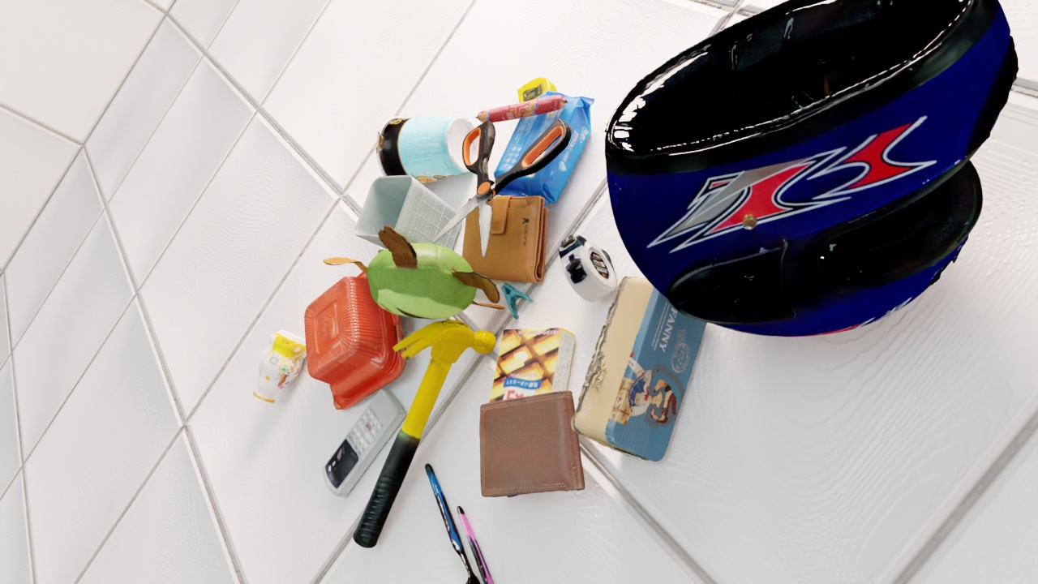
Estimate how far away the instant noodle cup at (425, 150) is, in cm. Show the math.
Edges: (376, 149), (462, 150)
Actual span: about 12.5 cm
Span in pixels = sqrt((462 - 376)^2 + (150 - 149)^2) = 86 px
Focal length: about 740 px
Distance = focal length * actual span / span in pixels = 740 * 12.5 / 86 = 107.6 cm
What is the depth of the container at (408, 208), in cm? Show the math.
Edges: (356, 225), (461, 225)
Actual span: about 14.5 cm
Span in pixels = 461 - 356 = 105 px
Distance = focal length * actual span / span in pixels = 740 * 14.5 / 105 = 102.2 cm
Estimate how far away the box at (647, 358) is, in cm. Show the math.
Edges: (659, 292), (608, 447)
Actual span: about 15.9 cm
Span in pixels = sqrt((659 - 608)^2 + (447 - 292)^2) = 163 px
Distance = focal length * actual span / span in pixels = 740 * 15.9 / 163 = 72.2 cm
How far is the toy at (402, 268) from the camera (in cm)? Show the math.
Edges: (325, 261), (501, 306)
Actual span: about 21.8 cm
Span in pixels = sqrt((501 - 325)^2 + (306 - 261)^2) = 182 px
Distance = focal length * actual span / span in pixels = 740 * 21.8 / 182 = 88.6 cm
